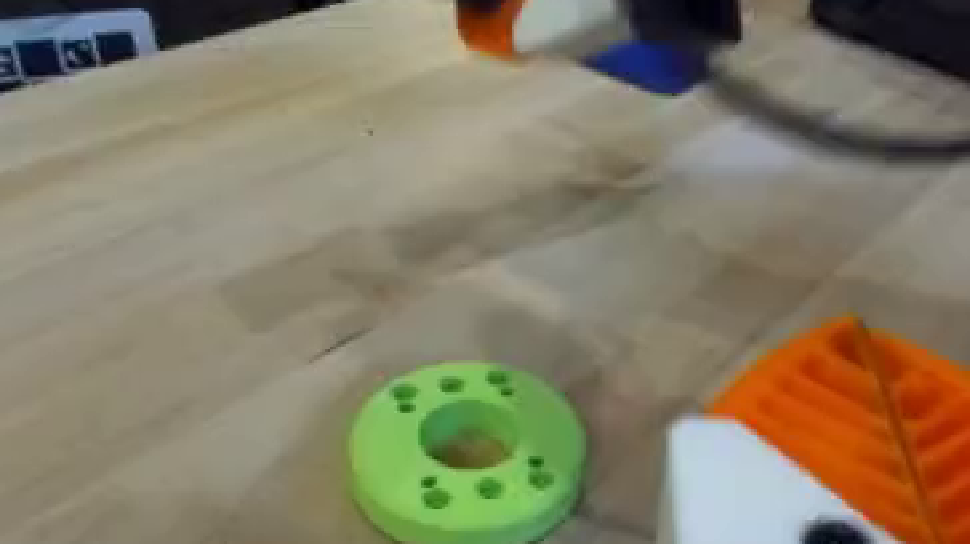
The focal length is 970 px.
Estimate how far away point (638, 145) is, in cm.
62.4
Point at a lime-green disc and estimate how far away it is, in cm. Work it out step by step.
Position in the image: (465, 430)
Opposite edges: (350, 460), (584, 460)
Span in the image = 584 − 350 = 234 px
Real span ≈ 8.6 cm
Depth = focal length × real span ÷ span in the image = 970 × 8.6 ÷ 234 = 35.6 cm
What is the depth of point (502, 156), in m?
0.589
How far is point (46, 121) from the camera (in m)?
0.560
